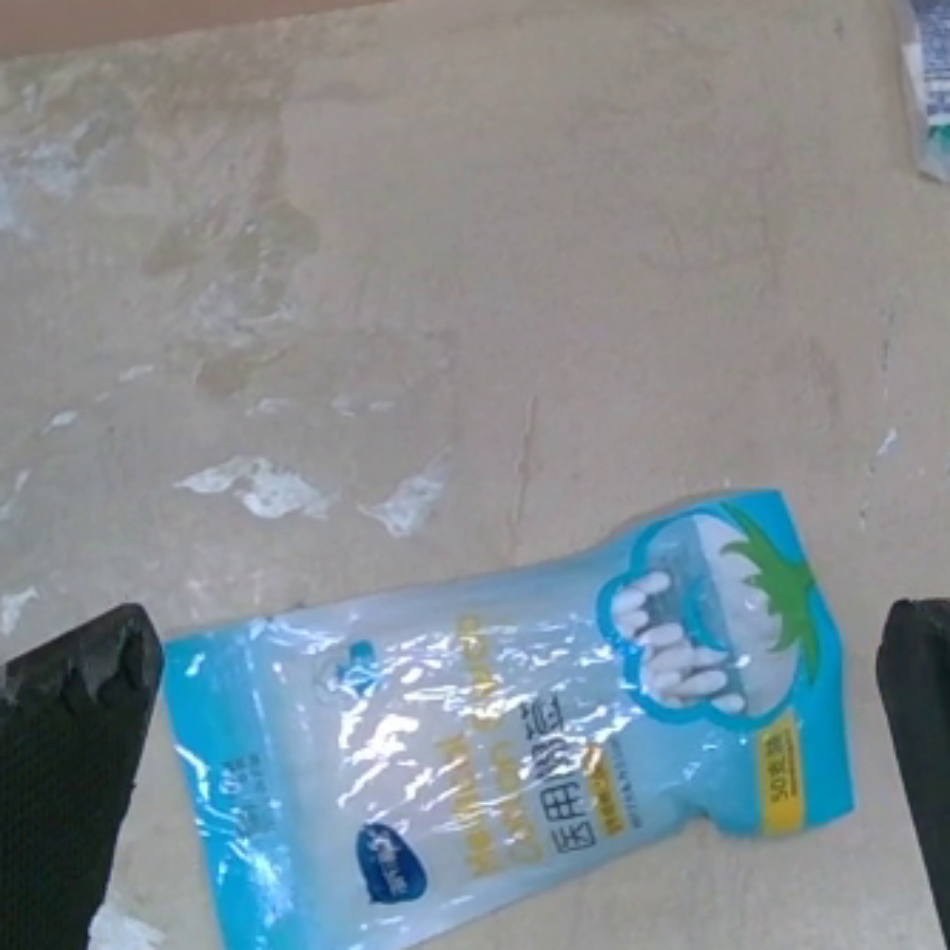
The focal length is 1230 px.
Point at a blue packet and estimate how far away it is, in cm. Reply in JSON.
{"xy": [450, 738], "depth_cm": 31.3}
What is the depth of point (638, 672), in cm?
31.7
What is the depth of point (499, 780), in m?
0.311
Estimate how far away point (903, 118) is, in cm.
36.8
